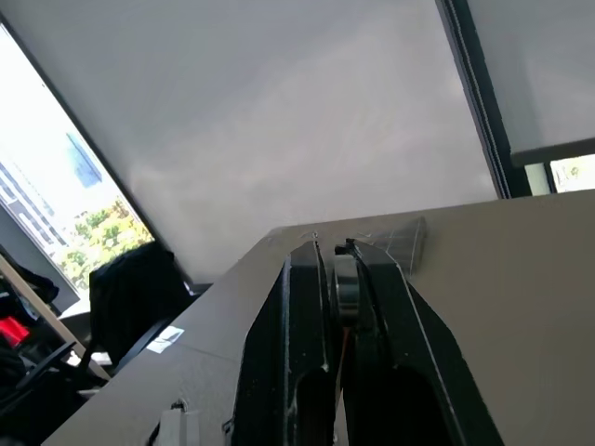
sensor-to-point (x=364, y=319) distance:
6.7 centimeters
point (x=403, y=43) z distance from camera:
71.3 centimeters
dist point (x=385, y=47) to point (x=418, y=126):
17.5 centimeters
